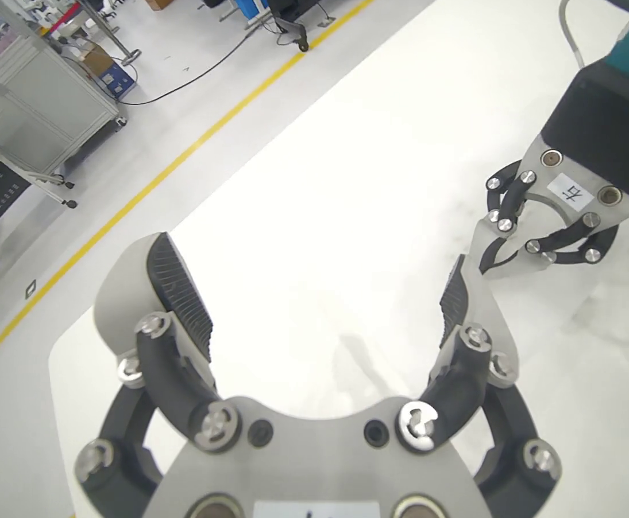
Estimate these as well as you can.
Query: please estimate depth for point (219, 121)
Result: About 198.1 cm.
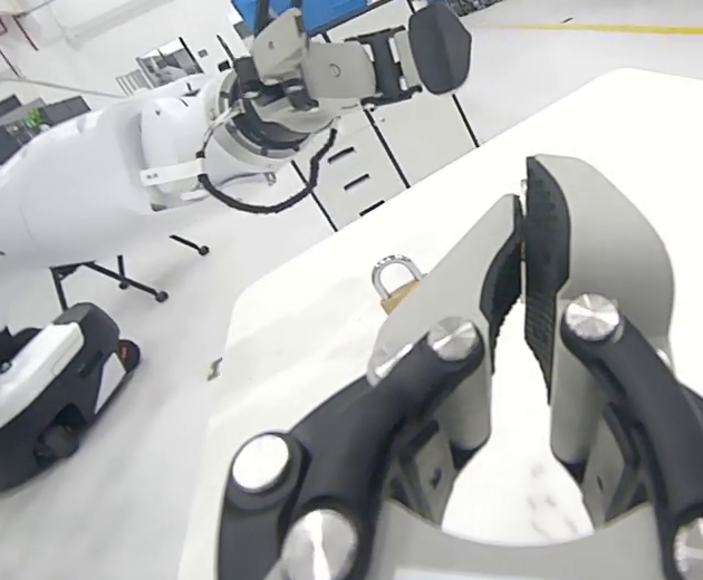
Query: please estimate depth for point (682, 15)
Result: About 286.1 cm.
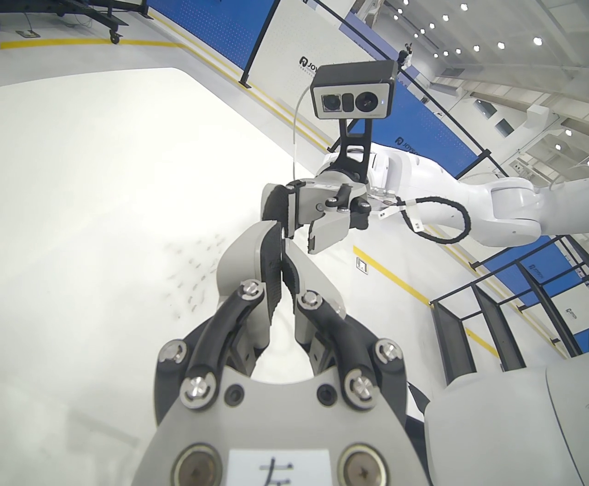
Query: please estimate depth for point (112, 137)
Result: About 29.1 cm.
